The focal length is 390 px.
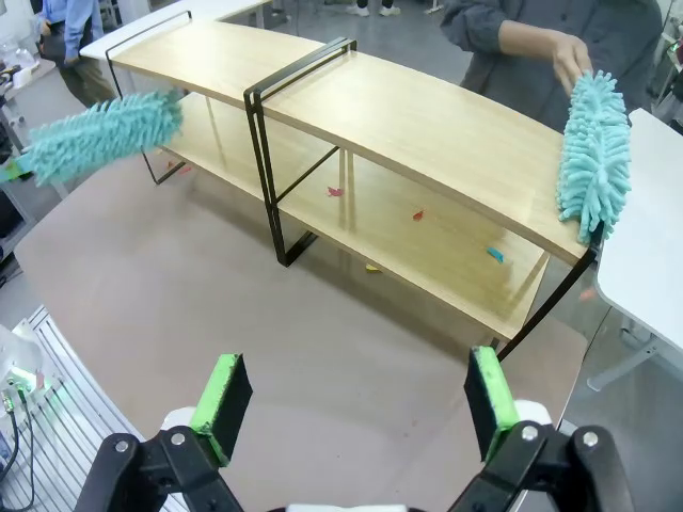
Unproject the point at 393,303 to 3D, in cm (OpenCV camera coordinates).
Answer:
(8.9, 7.2, 66.7)

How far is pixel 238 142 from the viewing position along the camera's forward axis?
67.6 centimetres

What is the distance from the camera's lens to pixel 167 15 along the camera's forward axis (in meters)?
1.63

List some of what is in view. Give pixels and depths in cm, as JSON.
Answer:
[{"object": "shelves", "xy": [427, 140], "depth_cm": 40.1}]

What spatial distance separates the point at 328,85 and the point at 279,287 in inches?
14.32

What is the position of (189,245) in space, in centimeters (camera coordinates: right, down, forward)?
(-30.8, -3.3, 73.6)

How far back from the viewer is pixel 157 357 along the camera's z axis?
0.60 metres

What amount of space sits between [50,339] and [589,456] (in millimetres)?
1043

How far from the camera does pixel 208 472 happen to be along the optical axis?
0.08 meters

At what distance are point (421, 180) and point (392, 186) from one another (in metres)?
0.24

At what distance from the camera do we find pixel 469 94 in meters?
0.47

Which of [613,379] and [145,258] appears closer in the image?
[145,258]

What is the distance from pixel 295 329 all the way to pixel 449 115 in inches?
16.25

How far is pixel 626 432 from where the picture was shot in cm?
115.2

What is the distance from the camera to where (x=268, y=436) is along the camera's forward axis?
0.53 m

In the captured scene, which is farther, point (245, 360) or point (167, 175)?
point (167, 175)

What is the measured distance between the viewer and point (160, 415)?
54.2 centimetres

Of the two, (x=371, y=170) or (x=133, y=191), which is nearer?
(x=371, y=170)
